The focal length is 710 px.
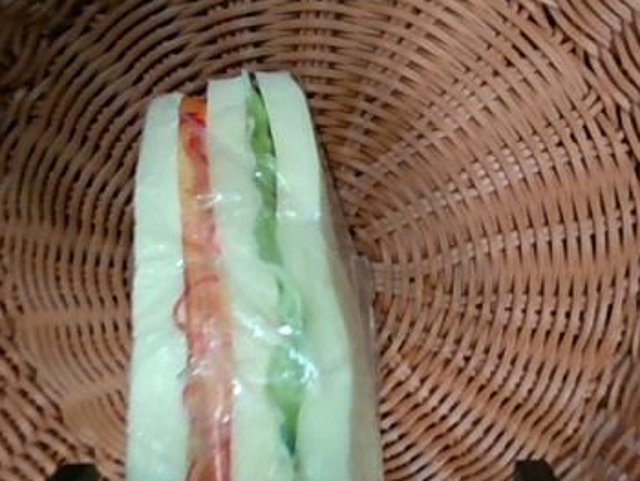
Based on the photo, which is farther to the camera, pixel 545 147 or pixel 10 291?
pixel 10 291

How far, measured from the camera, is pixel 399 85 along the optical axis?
0.22m

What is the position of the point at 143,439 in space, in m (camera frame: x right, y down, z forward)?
(-0.035, 0.040, 0.145)

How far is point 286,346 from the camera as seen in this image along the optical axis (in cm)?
15.4

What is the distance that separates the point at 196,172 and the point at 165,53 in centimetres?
6.9

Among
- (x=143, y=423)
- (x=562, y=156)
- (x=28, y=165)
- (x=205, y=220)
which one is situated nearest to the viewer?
(x=143, y=423)

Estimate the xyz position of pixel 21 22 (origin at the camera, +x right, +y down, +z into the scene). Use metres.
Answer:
(-0.091, -0.067, 0.228)

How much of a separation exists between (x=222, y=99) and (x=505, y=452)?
0.15 meters

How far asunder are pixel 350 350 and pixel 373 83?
9.8 centimetres

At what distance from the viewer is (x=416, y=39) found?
0.710 ft

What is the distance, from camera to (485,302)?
0.750ft

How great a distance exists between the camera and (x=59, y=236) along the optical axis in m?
0.25

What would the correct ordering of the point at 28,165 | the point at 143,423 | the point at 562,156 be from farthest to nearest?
the point at 28,165 → the point at 562,156 → the point at 143,423

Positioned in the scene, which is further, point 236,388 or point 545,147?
point 545,147

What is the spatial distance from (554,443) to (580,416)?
1.3 cm

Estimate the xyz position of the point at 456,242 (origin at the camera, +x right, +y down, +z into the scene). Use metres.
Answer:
(0.045, 0.001, 0.229)

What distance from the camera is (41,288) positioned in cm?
25.2

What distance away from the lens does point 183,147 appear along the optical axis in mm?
187

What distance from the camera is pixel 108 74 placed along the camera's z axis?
235mm

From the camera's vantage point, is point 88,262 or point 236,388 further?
point 88,262

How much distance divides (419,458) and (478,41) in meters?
0.14

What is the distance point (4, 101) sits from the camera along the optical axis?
0.24 m

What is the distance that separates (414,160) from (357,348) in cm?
7.9
